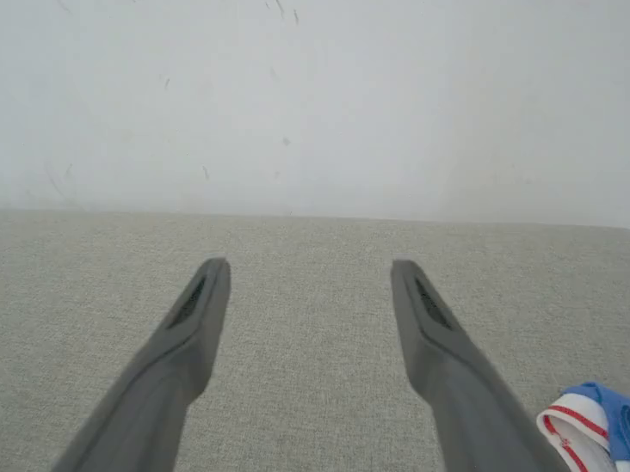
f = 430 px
**Question:** The spot at (576,29) and the spot at (145,423): which one is nearer to the camera?
[a] the spot at (576,29)
[b] the spot at (145,423)
**Answer:** b

**Question:** From the camera, how far is the spot at (177,4)?
[a] 0.242 meters
[b] 1.038 meters
[c] 0.501 meters
**Answer:** c

**Question:** Is the spot at (443,104) further back in the scene than the spot at (578,358)?
[a] No
[b] Yes
**Answer:** b

